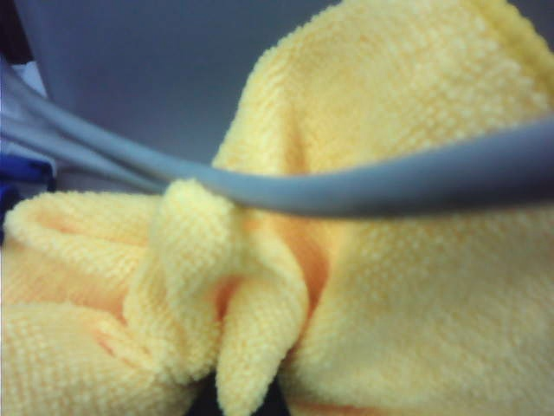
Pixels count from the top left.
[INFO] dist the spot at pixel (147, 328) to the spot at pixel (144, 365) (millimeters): 8
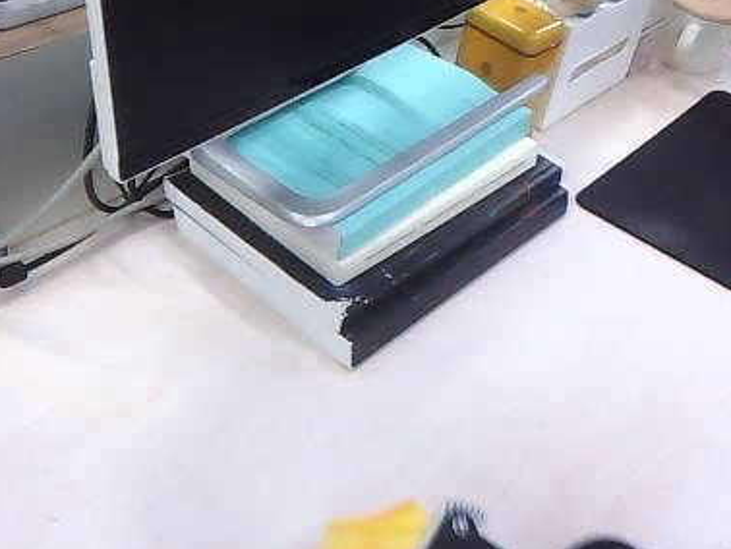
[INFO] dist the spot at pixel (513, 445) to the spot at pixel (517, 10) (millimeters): 428
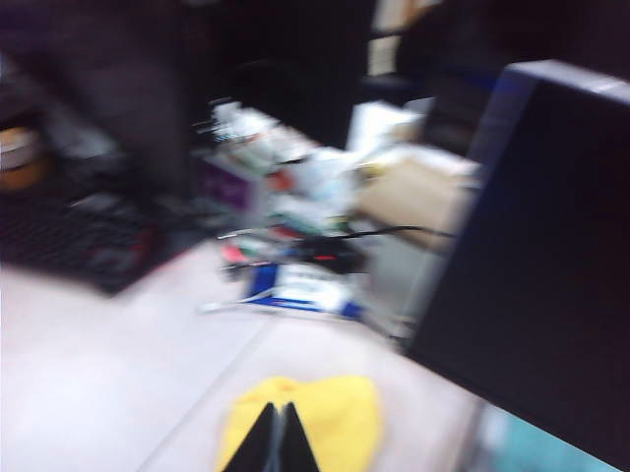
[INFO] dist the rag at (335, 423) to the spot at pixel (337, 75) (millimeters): 457
